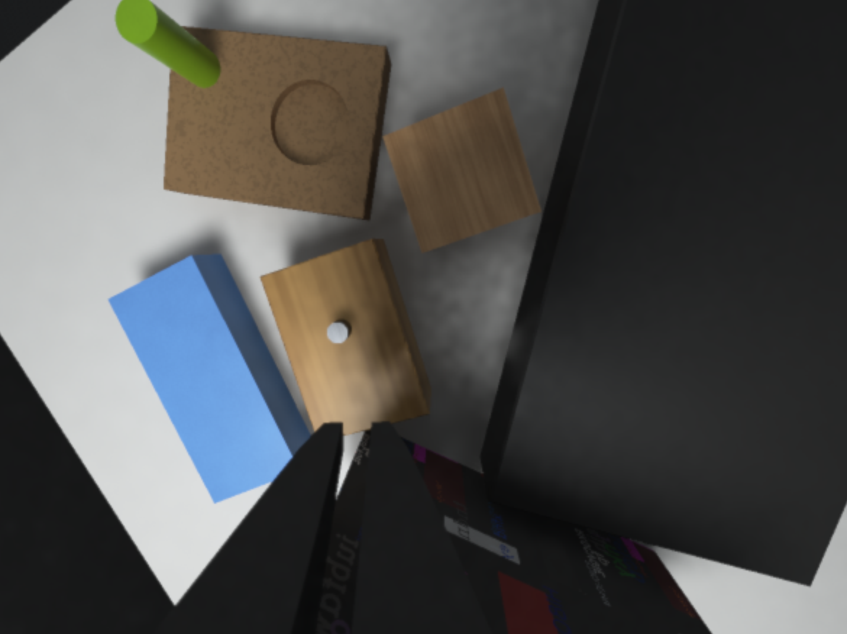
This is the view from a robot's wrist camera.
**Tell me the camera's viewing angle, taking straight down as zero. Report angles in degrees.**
10°.

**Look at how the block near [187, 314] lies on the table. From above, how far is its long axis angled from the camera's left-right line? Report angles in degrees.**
66°.

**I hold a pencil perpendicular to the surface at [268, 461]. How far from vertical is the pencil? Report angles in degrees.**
0°.

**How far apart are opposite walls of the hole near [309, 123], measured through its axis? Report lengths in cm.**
2.9 centimeters.

